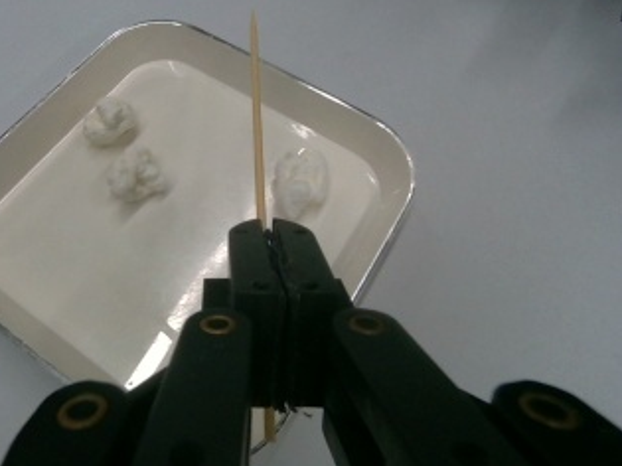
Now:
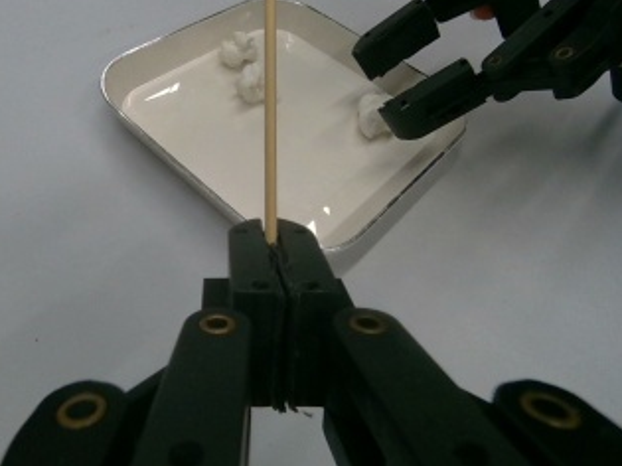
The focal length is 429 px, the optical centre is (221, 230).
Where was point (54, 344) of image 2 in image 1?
out of view
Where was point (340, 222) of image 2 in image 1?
hidden
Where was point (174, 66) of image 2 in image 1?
[33, 162]
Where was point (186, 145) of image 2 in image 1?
[62, 290]
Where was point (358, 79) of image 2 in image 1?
[275, 118]
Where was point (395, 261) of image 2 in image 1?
hidden
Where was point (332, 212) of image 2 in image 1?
hidden
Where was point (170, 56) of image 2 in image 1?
[22, 154]
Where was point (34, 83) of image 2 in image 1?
out of view
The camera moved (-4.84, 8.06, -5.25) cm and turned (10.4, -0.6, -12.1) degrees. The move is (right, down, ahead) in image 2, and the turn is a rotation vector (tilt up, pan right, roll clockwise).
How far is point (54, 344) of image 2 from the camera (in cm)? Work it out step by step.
Match in image 1: out of view, so can't triangulate
Depth ≈ 15.1 cm
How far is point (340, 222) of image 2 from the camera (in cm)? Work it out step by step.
Match in image 1: hidden, so can't triangulate
Depth ≈ 19.3 cm
